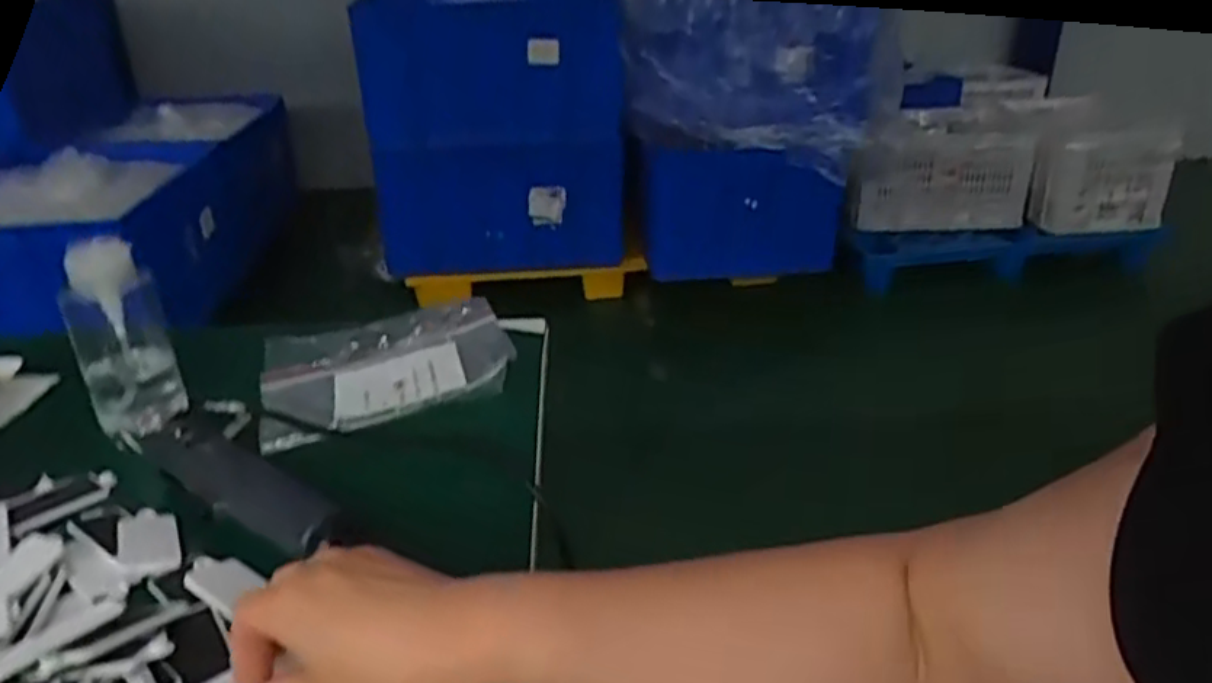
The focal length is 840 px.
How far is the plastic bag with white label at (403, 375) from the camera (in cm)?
69.7
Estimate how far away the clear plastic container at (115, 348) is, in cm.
62.3
